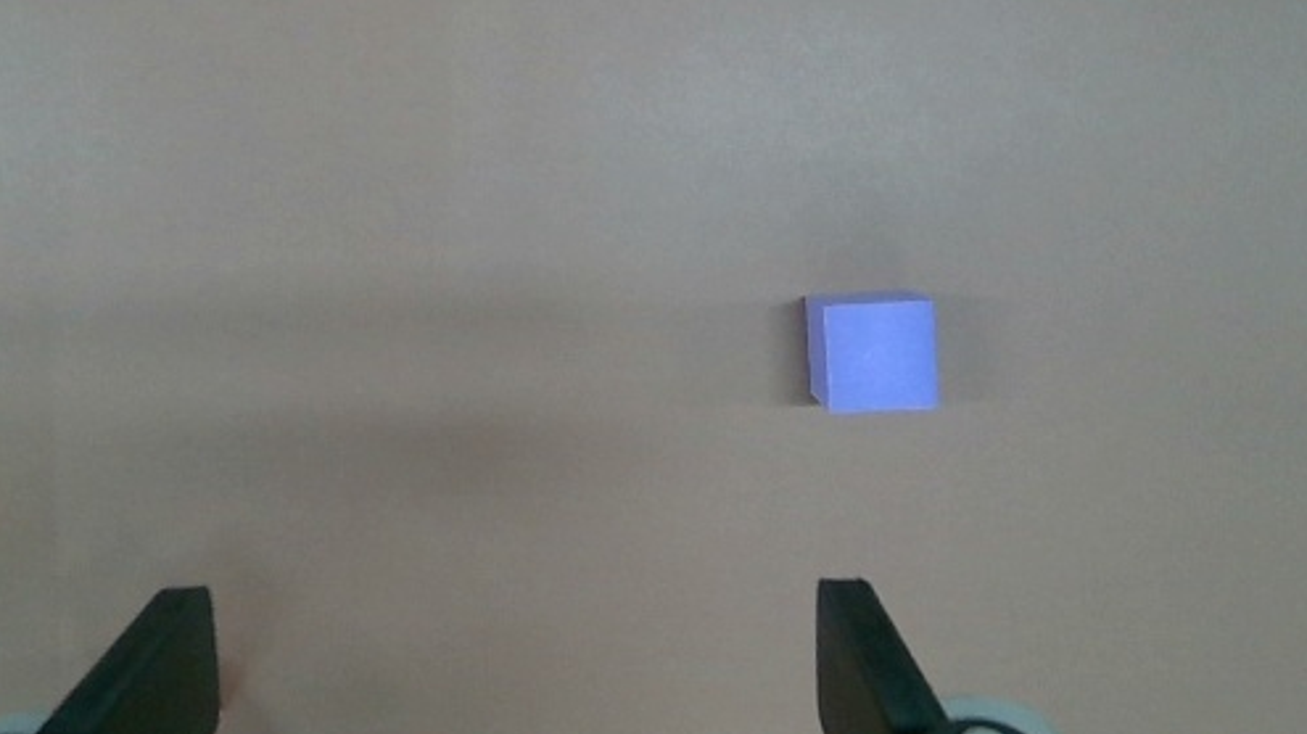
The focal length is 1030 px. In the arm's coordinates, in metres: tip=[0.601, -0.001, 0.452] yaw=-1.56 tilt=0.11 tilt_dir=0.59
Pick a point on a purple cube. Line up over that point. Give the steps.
Purple cube: at (870, 341)
Spot straight below the gripper: (607, 310)
Offset right in the image ≈ 0.144 m
Offset up in the image ≈ -0.013 m
Image right, in the arm's axes = (cos(yaw), sin(yaw)) = (cos(-1.56), sin(-1.56)) = (0.011, -1.000)
Image up, in the arm's axes = (-sin(yaw), cos(yaw)) = (1.000, 0.011)
Move = offset right * image right + offset up * image up = 0.144 * (0.011, -1.000) + (-0.013) * (1.000, 0.011) = (-0.011, -0.144) m
Goal = tip + move = (0.601, -0.001) + (-0.011, -0.144) = (0.590, -0.145) m
Length of the move = sqrt((-0.011)^2 + (-0.144)^2) = 0.144 m
Lined up to begin with (within 0.02 m)? 0.144 >= 0.02, so no
